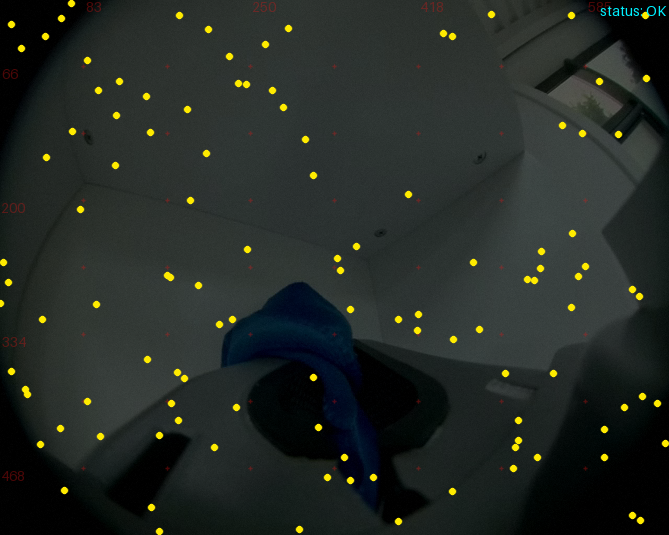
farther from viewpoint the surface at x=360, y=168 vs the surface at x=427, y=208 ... the surface at x=427, y=208
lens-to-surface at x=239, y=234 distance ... 137 millimeters
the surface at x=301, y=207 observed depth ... 137 millimeters
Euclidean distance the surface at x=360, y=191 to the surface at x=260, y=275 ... 116 millimeters
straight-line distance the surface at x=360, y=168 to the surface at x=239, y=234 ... 123 millimeters
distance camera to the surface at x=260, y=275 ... 136 millimeters
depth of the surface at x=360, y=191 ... 130 millimeters
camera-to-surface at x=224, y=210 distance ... 124 millimeters
